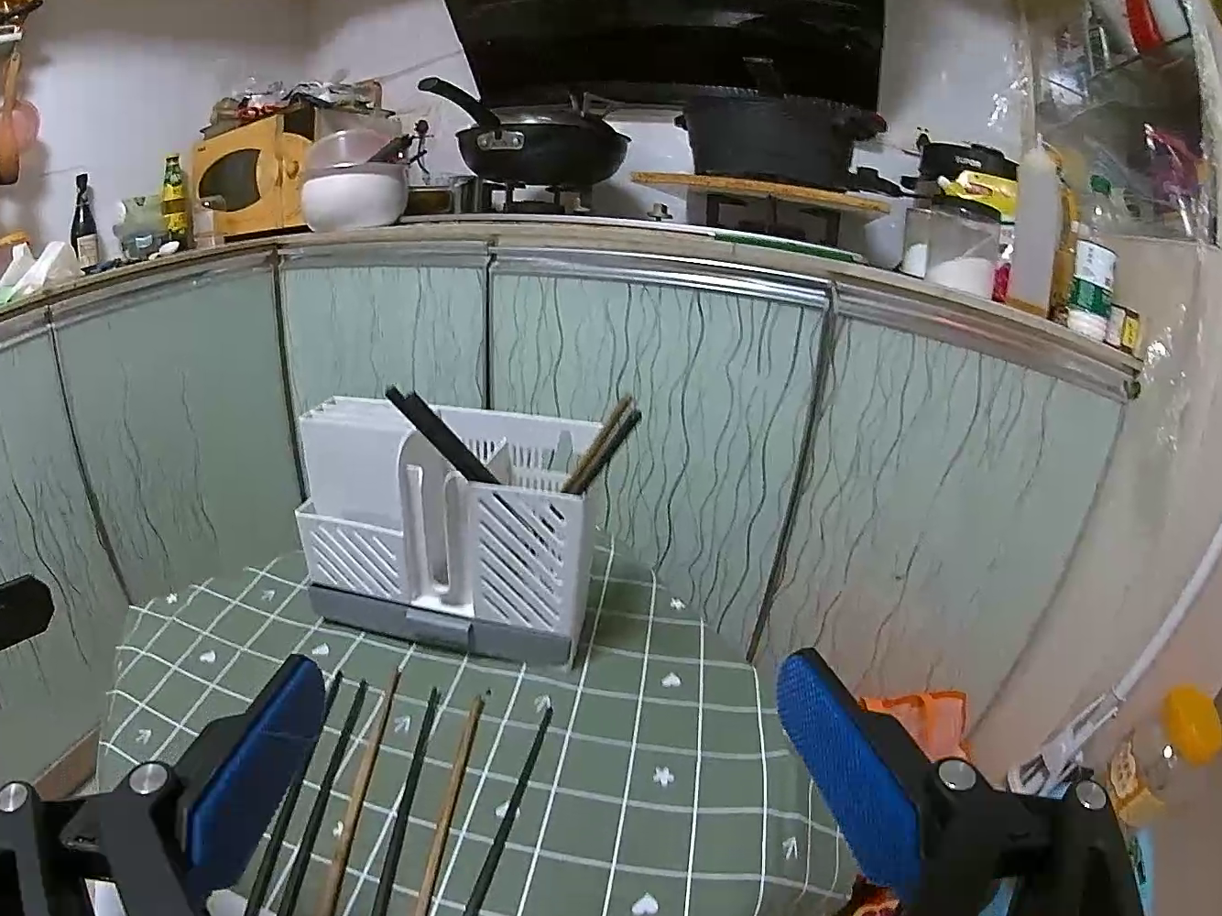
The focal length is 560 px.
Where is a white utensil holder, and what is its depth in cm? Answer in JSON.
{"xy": [413, 551], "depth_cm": 42.7}
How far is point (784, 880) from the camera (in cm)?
28.0
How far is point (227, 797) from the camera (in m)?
0.067
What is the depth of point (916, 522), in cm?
60.1
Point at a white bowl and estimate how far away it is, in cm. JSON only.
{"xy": [362, 196], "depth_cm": 76.8}
